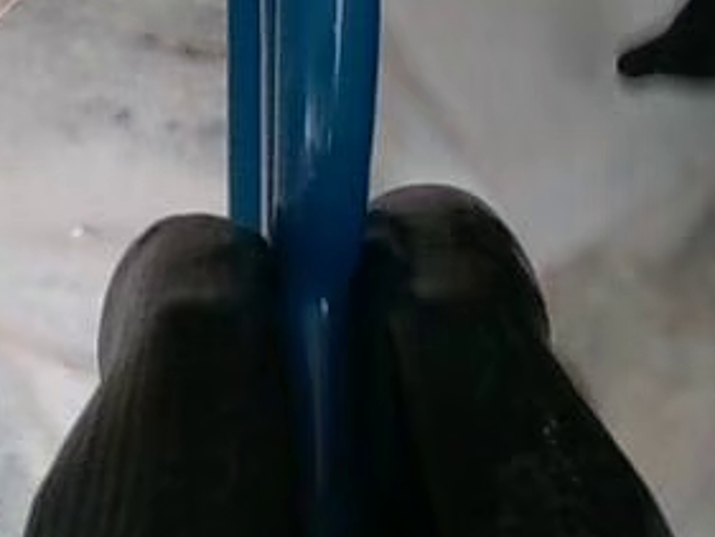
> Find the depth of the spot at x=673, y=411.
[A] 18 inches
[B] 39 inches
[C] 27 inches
C
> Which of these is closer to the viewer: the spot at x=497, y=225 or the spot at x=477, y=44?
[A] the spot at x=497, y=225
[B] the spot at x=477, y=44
A
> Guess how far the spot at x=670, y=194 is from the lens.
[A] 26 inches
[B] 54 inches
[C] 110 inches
A
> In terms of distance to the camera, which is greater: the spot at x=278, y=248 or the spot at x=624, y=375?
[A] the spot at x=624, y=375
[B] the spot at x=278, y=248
A
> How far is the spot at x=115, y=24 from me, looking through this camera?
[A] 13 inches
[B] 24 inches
B
